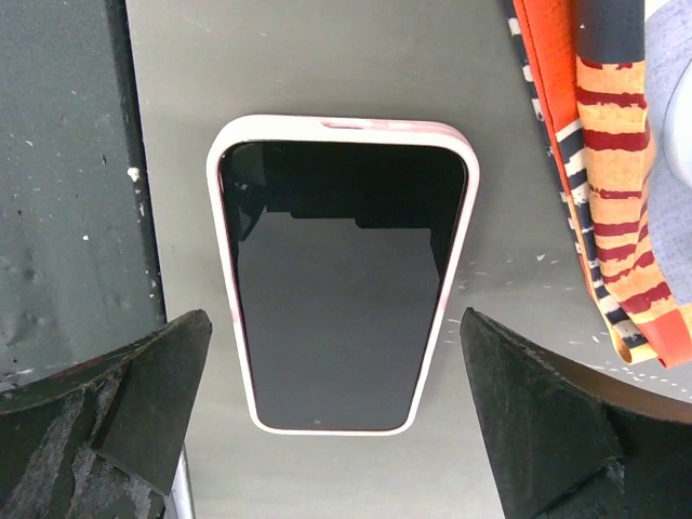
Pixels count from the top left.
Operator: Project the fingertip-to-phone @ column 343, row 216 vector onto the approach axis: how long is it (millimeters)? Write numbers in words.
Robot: Twelve millimetres.
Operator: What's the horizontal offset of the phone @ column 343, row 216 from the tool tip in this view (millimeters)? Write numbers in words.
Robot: Right: three millimetres.
